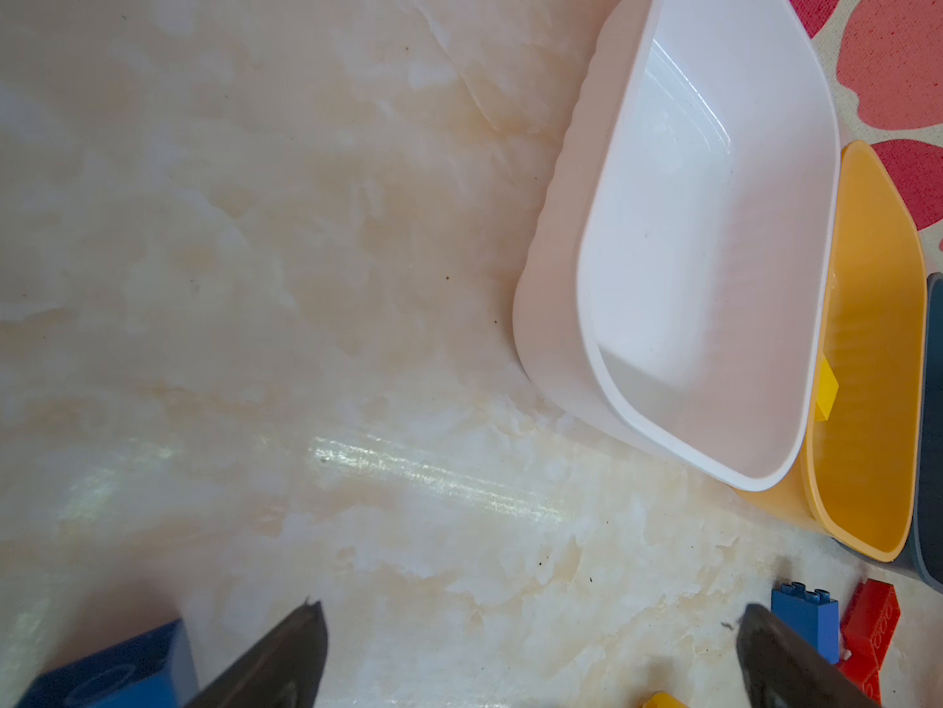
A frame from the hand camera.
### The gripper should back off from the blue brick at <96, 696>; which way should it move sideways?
Right

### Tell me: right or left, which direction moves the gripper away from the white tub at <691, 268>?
Left

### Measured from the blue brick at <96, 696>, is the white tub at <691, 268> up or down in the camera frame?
Up

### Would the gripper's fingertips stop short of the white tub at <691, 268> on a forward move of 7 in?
Yes

